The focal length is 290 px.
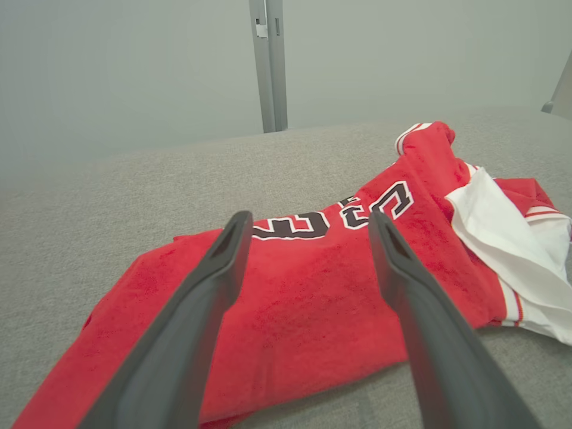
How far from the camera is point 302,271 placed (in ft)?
0.520

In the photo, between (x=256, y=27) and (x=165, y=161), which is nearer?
(x=165, y=161)

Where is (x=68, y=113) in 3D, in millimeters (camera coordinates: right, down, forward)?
(-481, -224, 646)

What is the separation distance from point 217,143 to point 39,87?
0.474m

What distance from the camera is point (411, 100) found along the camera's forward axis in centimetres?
83.6

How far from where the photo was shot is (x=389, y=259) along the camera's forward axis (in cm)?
8.1

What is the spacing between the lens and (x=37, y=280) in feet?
0.761

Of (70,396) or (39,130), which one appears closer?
(70,396)

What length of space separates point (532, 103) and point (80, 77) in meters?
1.349

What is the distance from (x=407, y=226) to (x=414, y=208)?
14 mm

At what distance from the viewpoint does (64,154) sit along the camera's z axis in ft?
2.276

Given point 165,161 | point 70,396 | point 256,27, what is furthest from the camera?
point 256,27

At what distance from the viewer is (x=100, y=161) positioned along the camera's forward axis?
405mm

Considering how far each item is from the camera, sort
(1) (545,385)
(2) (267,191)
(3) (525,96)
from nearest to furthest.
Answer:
(1) (545,385), (2) (267,191), (3) (525,96)

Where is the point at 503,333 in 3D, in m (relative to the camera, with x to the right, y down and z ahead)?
(0.144, 0.079, 0.183)

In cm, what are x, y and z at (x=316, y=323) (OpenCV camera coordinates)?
(1.6, 5.7, 15.1)

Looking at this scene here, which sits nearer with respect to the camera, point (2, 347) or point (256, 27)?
point (2, 347)

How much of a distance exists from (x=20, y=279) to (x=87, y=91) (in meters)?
0.553

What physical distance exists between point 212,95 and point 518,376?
72.4 centimetres

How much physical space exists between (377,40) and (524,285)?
731 mm

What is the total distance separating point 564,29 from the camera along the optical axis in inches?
31.44

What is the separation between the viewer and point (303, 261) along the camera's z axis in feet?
0.532

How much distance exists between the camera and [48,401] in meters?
0.133
